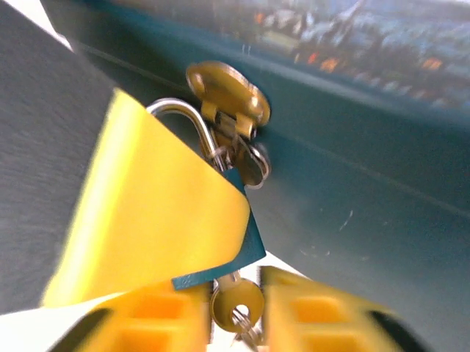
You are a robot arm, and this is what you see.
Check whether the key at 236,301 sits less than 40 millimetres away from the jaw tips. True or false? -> True
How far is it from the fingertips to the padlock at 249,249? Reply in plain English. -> Measured from the fingertips, the padlock at 249,249 is 2.4 centimetres away.
